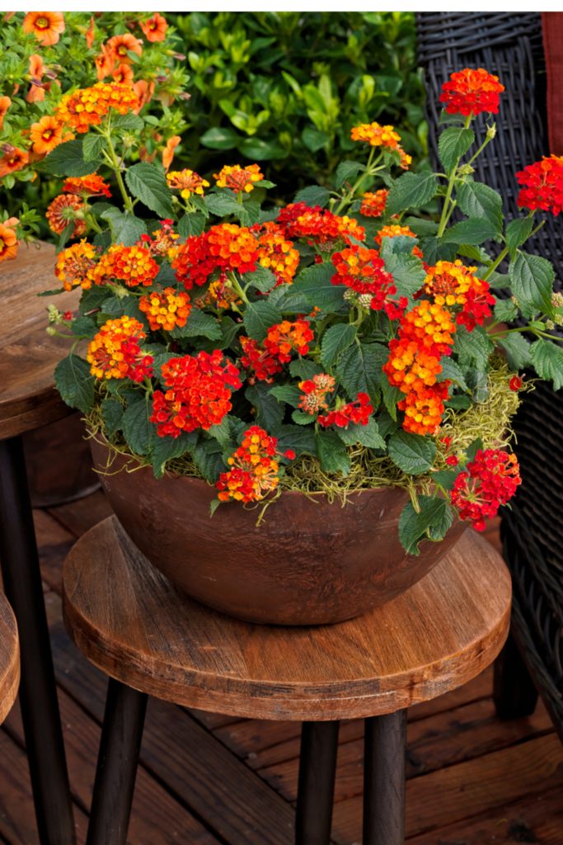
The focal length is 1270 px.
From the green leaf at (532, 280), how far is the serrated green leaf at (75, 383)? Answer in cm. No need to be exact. About 37 centimeters
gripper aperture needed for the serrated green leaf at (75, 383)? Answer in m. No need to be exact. About 0.03 meters
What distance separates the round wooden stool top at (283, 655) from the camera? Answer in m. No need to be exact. About 0.99 meters
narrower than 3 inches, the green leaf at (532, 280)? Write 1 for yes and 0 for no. 1
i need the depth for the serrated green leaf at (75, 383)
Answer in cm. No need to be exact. About 102 centimeters
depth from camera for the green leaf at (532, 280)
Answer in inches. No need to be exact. About 39 inches
